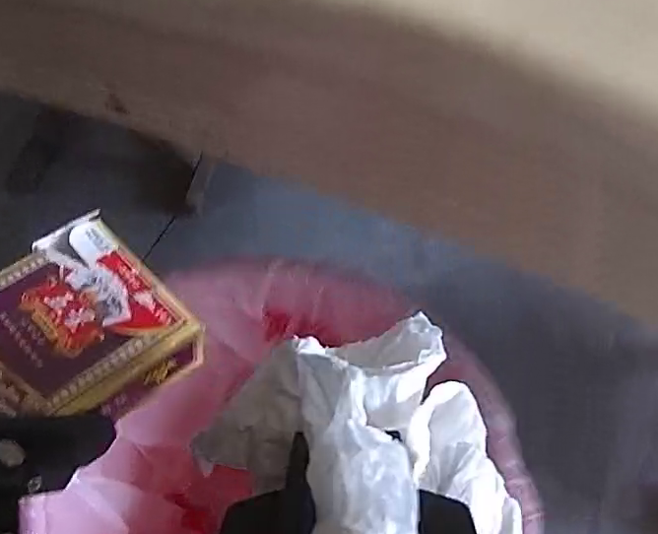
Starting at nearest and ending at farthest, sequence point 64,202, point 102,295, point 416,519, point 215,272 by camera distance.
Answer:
point 416,519, point 102,295, point 215,272, point 64,202

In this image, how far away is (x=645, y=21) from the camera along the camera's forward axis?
181 millimetres

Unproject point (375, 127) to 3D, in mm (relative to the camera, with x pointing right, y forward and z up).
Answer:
(16, 210, 49)

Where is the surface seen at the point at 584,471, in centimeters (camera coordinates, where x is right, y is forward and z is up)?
(26.2, 55.7, -20.7)

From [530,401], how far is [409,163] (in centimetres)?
45.1

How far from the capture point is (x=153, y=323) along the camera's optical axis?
171 mm

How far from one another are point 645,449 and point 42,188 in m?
0.775

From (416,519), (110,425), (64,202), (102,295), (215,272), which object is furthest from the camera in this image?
(64,202)

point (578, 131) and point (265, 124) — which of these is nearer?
point (578, 131)

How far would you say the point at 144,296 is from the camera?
0.177m

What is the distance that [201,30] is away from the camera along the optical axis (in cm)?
19.4

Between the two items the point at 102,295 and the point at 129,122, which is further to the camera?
the point at 129,122

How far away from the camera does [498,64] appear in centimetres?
16.5

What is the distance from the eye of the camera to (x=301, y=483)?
9.6cm

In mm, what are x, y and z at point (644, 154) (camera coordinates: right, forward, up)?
(94, 162, 35)

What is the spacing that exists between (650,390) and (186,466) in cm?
50.0

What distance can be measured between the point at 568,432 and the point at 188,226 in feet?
1.561

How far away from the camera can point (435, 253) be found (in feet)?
2.240

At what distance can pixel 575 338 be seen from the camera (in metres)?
0.635

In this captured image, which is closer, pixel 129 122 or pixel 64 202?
pixel 129 122

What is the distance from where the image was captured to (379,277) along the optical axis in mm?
662

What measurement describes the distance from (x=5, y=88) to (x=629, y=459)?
25.37 inches

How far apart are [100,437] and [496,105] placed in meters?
0.148
